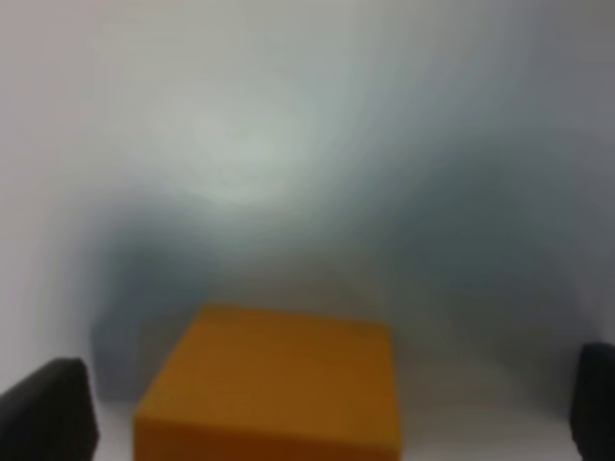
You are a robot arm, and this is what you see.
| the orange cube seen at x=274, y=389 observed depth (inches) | 3.7 |
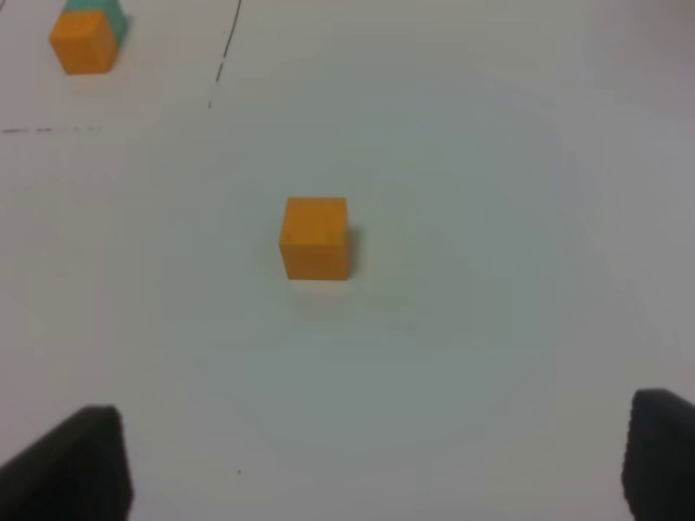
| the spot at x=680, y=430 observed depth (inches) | 3.9 |
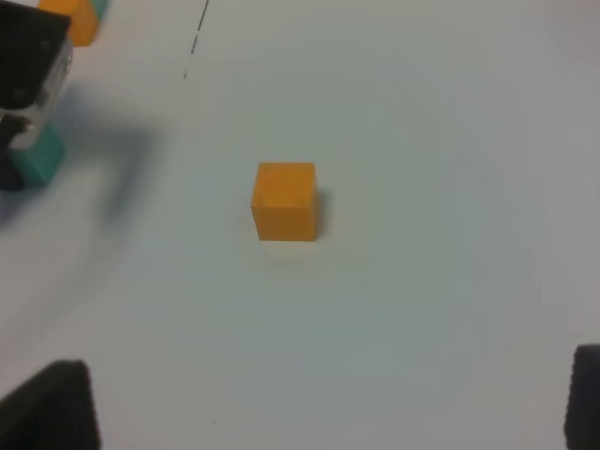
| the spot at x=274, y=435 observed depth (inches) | 13.9 |
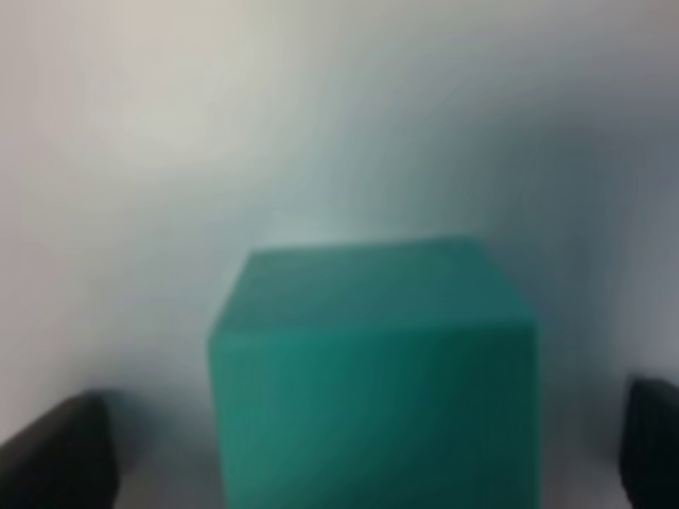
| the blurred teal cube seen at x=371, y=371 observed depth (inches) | 3.3 |
